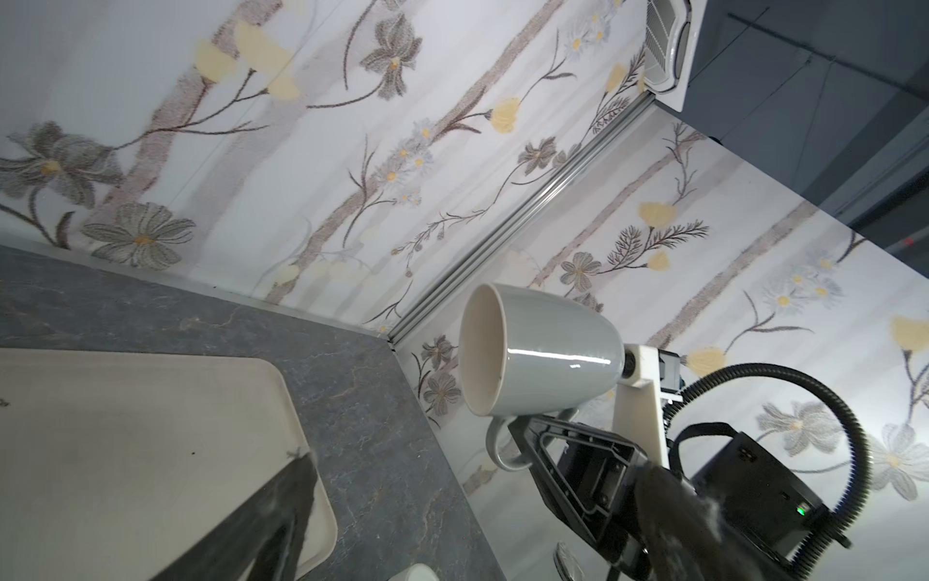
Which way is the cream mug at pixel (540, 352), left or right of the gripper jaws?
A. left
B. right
B
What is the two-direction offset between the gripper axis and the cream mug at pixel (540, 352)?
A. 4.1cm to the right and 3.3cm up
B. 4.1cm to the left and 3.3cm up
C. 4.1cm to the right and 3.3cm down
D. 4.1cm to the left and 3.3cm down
C
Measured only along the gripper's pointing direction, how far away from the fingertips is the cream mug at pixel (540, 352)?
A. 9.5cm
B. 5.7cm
A
